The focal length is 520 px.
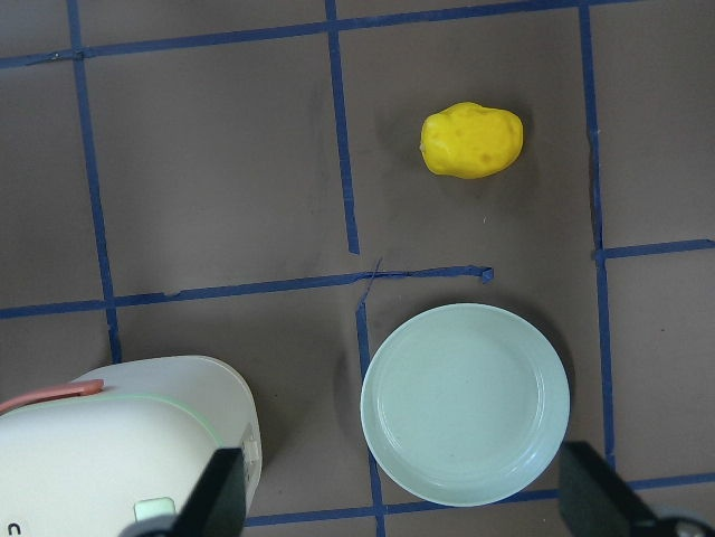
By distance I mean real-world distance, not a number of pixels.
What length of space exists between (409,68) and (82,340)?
1.366 ft

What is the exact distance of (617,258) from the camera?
1.664 ft

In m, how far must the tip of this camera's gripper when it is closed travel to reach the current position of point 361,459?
0.392

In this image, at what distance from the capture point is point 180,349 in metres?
0.518

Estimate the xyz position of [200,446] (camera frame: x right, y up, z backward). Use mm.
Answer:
(-108, -121, -352)

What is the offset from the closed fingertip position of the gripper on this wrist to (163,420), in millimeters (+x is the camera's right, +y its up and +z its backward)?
(-143, -44, -188)

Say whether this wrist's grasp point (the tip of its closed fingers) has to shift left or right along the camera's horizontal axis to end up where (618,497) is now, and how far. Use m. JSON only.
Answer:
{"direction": "right", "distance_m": 0.046}

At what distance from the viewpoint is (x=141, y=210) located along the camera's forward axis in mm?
505

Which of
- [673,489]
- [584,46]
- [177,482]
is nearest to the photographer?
[177,482]

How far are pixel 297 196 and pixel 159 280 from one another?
0.160m

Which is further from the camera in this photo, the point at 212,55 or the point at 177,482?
the point at 212,55

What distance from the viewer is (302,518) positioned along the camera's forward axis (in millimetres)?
533

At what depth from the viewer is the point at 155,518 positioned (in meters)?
0.337

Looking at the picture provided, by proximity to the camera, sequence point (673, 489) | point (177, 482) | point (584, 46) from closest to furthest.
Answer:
point (177, 482), point (584, 46), point (673, 489)

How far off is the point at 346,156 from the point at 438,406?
26.1 cm

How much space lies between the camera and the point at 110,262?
51.0 cm

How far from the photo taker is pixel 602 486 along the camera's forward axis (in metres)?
0.120

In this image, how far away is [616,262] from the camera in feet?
1.665

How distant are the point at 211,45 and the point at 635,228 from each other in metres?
0.443

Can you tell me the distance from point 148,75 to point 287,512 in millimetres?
454

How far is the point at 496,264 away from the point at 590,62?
0.688ft

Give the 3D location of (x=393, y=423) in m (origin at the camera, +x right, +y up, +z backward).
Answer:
(0.033, -0.153, -0.513)

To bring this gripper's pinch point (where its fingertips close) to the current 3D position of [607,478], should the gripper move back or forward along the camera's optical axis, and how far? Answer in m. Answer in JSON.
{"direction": "back", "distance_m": 0.037}

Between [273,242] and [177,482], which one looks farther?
[273,242]

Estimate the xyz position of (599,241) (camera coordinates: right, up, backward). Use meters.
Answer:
(0.233, 0.027, -0.506)

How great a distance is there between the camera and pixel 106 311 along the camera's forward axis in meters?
0.514
